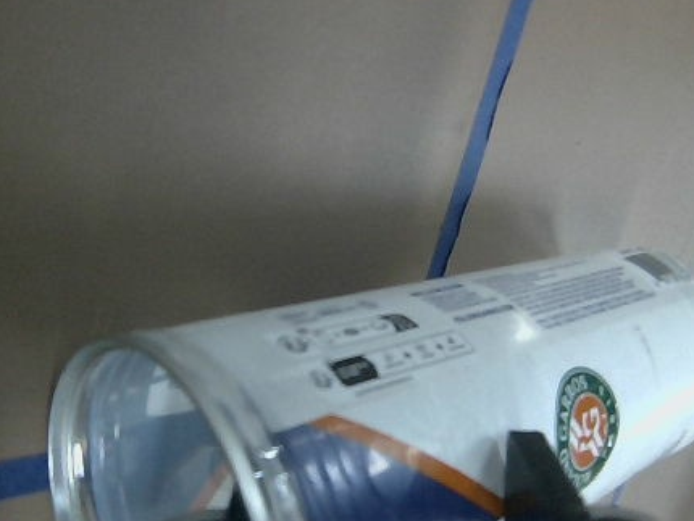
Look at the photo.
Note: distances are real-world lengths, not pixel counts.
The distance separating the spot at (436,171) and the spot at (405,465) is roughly 109 mm.
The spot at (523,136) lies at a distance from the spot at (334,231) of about 83 mm.
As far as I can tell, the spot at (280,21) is 167 mm from the camera.
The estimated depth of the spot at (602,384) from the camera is 178 mm.
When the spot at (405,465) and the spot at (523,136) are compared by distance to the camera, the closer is the spot at (405,465).
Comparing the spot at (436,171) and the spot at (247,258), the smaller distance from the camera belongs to the spot at (247,258).
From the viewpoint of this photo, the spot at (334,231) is 200 mm away.
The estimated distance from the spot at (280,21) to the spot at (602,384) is 112 mm.
